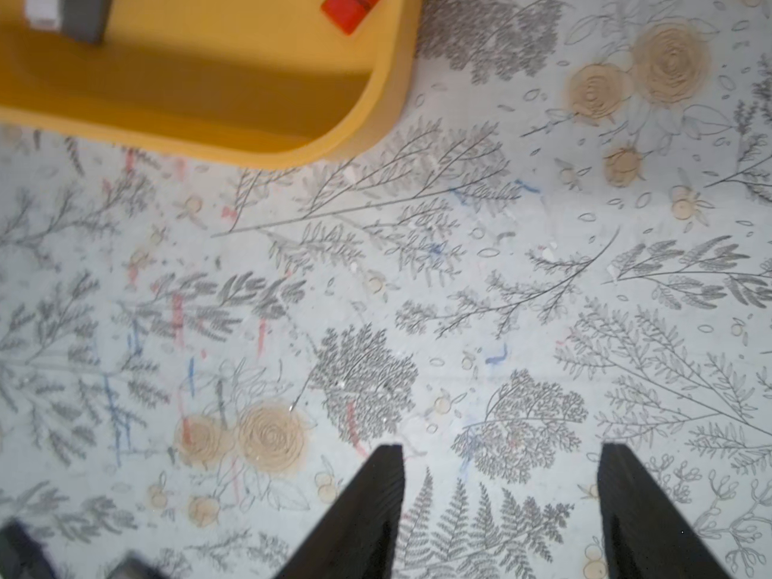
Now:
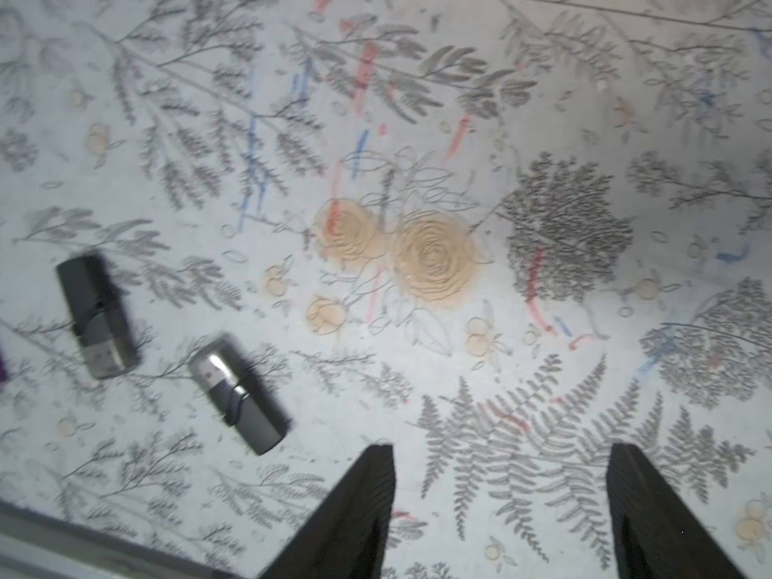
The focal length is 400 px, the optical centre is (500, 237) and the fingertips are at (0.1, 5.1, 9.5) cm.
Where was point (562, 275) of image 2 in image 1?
[374, 416]
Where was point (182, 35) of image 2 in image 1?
[37, 334]
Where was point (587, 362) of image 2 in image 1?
[416, 478]
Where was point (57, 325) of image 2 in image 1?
out of view
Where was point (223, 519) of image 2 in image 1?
out of view
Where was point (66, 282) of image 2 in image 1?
out of view
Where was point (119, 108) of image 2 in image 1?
[3, 403]
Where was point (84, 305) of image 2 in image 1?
[10, 568]
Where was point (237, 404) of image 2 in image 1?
out of view
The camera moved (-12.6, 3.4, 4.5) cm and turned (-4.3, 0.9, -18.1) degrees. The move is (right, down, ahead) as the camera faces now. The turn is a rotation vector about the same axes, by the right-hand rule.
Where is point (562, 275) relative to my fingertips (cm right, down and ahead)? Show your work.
In image 1: (374, 416)
Lens distortion: small
Without the rotation = (374, 416) rotated by (4.3, -0.9, 18.1) degrees = (327, 335)
Disparity in x = 327 - 562 = -235 px
Pixels from centre = 327 - 500 = -173 px
Depth = (focal length × move right - pixels from centre × move ahead) / disparity = (400 × (-12.6) - (-173) × 4.5) / (-235) = (-5040 - (-778.5)) / (-235) = -4261.5 / (-235) = 18.1 cm
Right of the camera = (x - centre x) × depth / focal length = (562 - 500) × 18.1 / 400 = 2.8 cm
Down from the camera = (y - centre y) × depth / focal length = (275 - 237) × 18.1 / 400 = 1.7 cm
Offset = (right, down, depth) - fingertips = (2.8, 1.7, 18.1) - (0.1, 5.1, 9.5) = (2.7, -3.4, 8.6) cm
Between the fingers? no
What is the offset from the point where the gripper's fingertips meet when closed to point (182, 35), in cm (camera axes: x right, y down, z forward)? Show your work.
In image 1: (37, 334)
Lens distortion: small
Without the rotation = (37, 334) rotated by (4.3, -0.9, 18.1) degrees = (20, 154)
Disparity in x = 20 - 182 = -162 px
Pixels from centre = 20 - 500 = -480 px
Depth = (focal length × move right - pixels from centre × move ahead) / disparity = (400 × (-12.6) - (-480) × 4.5) / (-162) = (-5040 - (-2160)) / (-162) = -2880 / (-162) = 17.8 cm
Right of the camera ≈ -14.2 cm
Down from the camera ≈ -8.4 cm
Offset = (right, down, depth) - fingertips = (-14.2, -8.4, 17.8) - (0.1, 5.1, 9.5) = (-14.3, -13.5, 8.3) cm
Between the fingers? no
